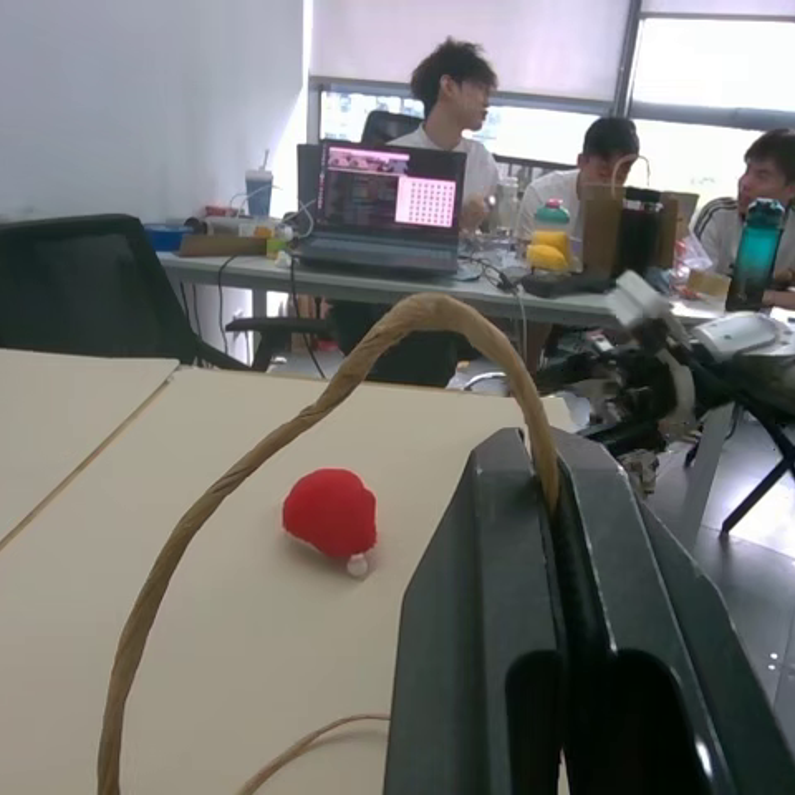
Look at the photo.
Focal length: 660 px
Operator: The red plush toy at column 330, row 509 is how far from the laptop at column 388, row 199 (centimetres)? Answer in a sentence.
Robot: A straight line from the laptop at column 388, row 199 to the red plush toy at column 330, row 509 would be 112.2 cm long.
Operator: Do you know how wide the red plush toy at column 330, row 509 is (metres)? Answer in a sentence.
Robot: Measured across, the red plush toy at column 330, row 509 comes to 0.064 m.
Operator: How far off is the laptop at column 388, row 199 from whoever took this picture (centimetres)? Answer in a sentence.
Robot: The distance between the lens and the laptop at column 388, row 199 is 142.9 cm.
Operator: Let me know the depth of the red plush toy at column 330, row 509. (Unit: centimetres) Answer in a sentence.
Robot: The red plush toy at column 330, row 509 appears at a camera distance of 43.3 cm.
